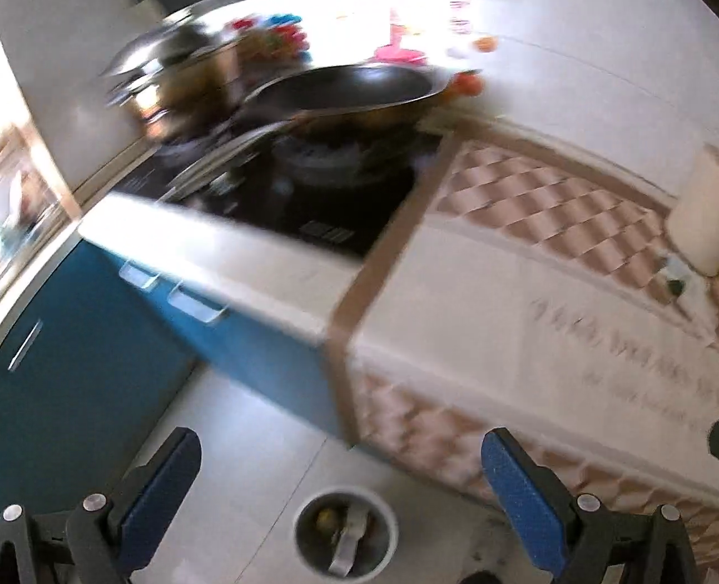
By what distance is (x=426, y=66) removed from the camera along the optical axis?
61.8cm

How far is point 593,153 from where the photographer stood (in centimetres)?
55.7

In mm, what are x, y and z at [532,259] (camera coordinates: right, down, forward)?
(236, -49, 420)

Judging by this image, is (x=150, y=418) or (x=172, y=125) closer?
(x=172, y=125)

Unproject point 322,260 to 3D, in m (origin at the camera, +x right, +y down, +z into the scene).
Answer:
(-0.047, -0.041, 0.430)

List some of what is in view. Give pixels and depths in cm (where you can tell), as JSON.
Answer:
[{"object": "round white trash bin", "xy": [346, 534], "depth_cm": 70.2}, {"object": "black pan", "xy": [348, 90], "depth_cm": 59.3}, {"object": "paper towel roll", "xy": [715, 215]}, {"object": "checkered counter mat", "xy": [531, 309], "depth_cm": 36.7}]

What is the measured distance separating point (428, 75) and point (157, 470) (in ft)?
2.140

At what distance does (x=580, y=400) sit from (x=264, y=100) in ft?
2.056

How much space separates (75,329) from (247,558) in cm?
86.9

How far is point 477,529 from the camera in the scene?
0.808 m

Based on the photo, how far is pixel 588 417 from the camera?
0.279 metres

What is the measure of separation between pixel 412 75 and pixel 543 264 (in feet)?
1.377

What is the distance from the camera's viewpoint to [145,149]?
808 millimetres

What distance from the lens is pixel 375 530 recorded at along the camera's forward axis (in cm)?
72.7

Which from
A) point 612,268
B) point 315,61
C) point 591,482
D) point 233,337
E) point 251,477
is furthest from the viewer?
point 251,477

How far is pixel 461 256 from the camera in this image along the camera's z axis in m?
0.424

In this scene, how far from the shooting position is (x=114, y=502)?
5.3 centimetres

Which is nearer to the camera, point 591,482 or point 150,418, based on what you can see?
point 591,482
